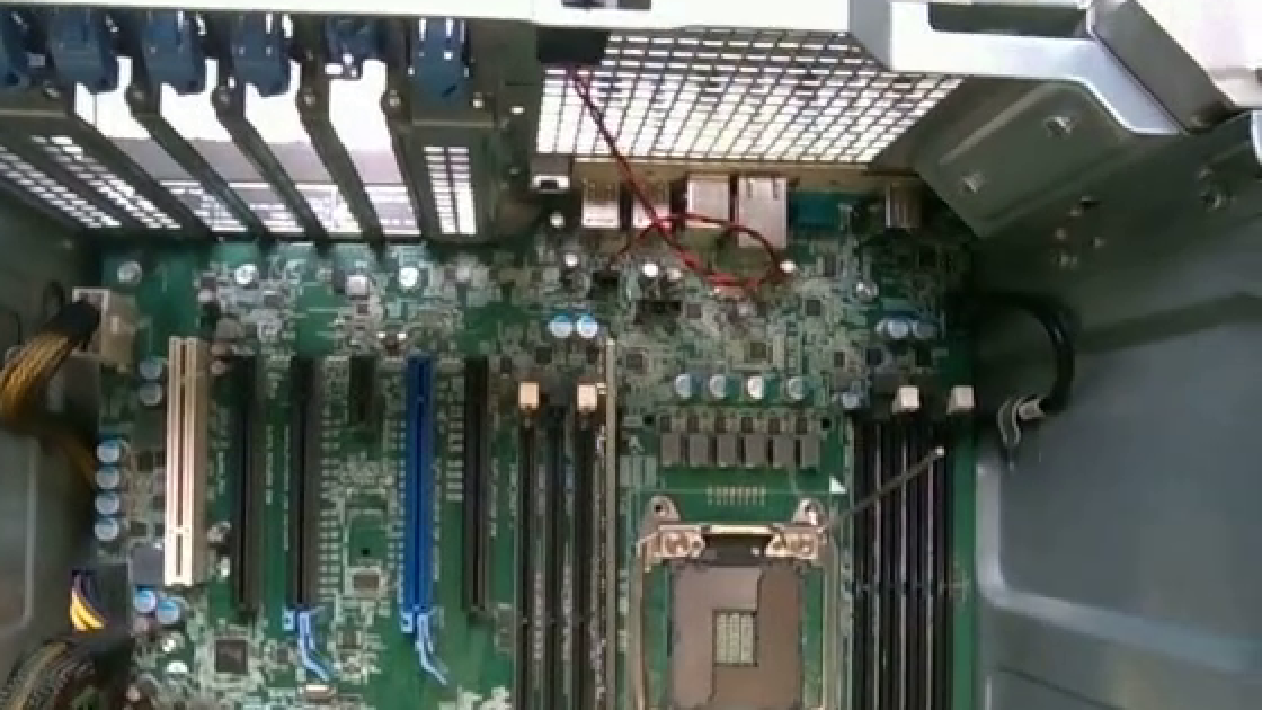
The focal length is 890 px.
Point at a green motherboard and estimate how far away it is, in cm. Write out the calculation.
Position in the image: (478, 474)
Edge pixels: (134, 617), (969, 550)
Span in pixels = √((969 - 134)² + (617 - 550)²) = 838 px
True span ≈ 30.5 cm
Distance = focal length × true span / span in pixels = 890 × 30.5 / 838 = 32.4 cm
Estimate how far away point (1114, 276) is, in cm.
25.7
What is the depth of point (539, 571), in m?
0.322
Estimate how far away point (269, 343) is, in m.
0.321
